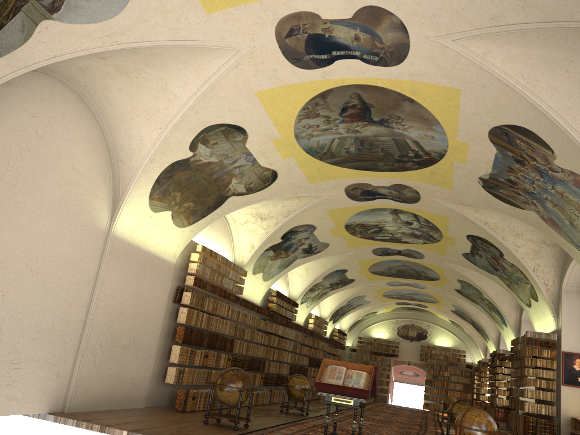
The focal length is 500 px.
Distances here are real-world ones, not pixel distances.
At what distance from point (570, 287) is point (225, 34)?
1305 cm

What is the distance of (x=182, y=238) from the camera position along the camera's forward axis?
14.7m

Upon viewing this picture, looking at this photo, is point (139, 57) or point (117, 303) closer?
point (139, 57)

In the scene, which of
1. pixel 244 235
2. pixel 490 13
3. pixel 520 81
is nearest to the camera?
pixel 490 13

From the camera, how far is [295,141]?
1307 cm

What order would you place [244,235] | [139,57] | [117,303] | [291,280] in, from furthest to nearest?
[291,280] > [244,235] > [117,303] > [139,57]

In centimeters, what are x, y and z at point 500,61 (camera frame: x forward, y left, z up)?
(841, -353, 278)

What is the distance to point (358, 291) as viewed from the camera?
32.1 metres

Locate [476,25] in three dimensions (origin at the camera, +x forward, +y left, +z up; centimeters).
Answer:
(781, -290, 314)

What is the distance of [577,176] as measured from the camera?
9672mm

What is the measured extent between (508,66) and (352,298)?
85.1ft

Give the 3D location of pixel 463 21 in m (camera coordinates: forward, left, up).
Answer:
(7.86, -2.71, 3.22)

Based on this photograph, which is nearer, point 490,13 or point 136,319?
point 490,13

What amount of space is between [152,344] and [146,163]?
17.3 ft

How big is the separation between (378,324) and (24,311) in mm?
35368

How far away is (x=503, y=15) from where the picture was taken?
7.35m

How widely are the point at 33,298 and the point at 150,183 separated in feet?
12.4

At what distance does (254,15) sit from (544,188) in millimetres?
7259

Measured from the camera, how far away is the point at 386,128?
12098 millimetres

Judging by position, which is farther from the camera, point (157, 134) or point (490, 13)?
point (157, 134)

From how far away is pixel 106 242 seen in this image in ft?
38.8

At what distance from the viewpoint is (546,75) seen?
8.30m

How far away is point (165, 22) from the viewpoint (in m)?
8.57
